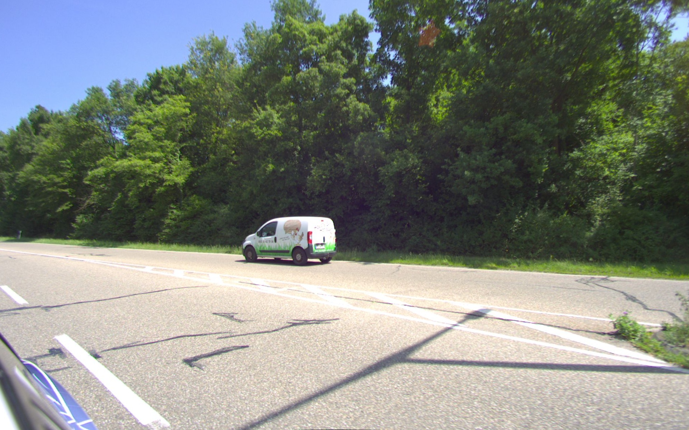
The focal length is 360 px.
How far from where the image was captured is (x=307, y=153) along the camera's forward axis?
24.0 meters

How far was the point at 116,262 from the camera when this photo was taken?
561 inches

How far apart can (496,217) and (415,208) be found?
3754mm

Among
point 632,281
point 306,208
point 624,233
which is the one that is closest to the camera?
point 632,281

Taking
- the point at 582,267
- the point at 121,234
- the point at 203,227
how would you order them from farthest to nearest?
the point at 121,234 > the point at 203,227 > the point at 582,267

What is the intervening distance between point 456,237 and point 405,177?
152 inches

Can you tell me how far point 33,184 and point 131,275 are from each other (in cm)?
3897

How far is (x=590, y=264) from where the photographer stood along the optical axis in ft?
38.6

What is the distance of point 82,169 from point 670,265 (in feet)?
152

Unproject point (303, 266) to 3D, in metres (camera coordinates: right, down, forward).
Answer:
(-1.25, 1.79, 12.52)

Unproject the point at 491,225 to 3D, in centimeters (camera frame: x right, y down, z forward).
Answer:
(665, 50, 1563)

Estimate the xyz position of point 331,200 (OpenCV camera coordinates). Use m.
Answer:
(-0.40, -0.74, 19.78)

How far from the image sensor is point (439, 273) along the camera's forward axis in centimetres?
1030

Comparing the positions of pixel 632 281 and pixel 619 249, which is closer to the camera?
pixel 632 281

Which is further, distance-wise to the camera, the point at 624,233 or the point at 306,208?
the point at 306,208

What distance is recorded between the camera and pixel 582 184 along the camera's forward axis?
1534 cm

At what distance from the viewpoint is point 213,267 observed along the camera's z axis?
41.0 ft

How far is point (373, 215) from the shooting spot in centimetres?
1939

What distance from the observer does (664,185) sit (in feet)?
42.7

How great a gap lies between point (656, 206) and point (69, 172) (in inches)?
1803

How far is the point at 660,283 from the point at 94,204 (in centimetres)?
4455

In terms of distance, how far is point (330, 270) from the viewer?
11.3 meters

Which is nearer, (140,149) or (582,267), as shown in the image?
(582,267)
